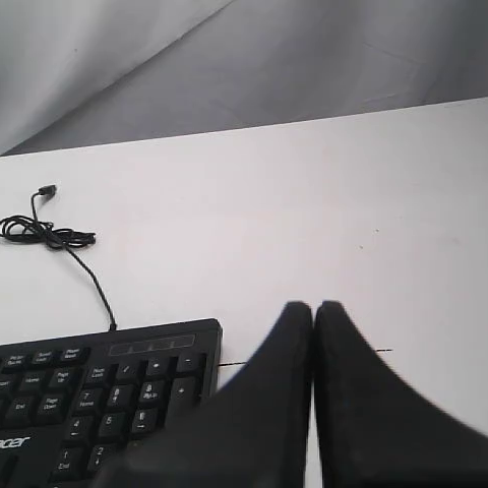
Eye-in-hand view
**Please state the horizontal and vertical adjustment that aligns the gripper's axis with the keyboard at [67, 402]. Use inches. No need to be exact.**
left by 6in and down by 5in

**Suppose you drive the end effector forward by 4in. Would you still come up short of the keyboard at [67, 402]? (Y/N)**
Y

